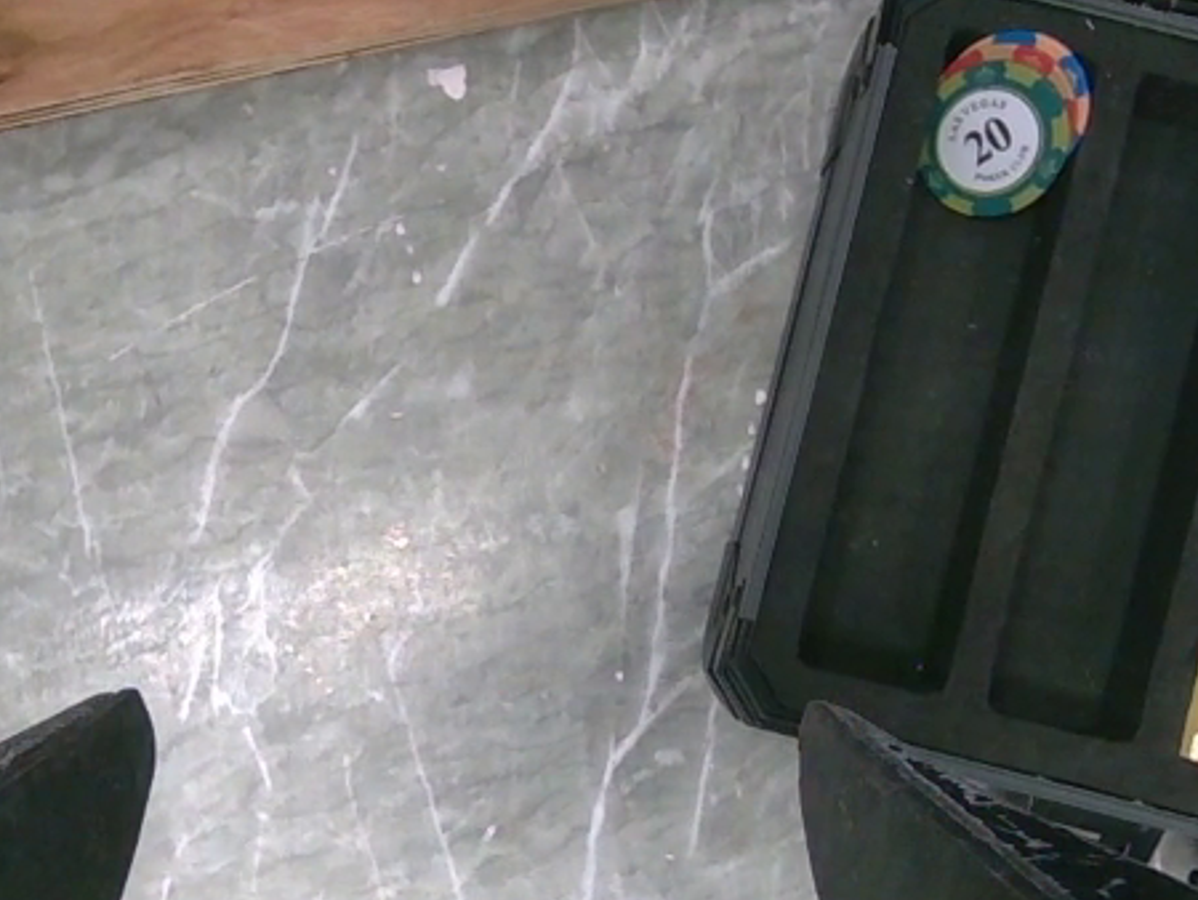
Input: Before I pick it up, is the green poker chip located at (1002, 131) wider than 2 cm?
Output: yes
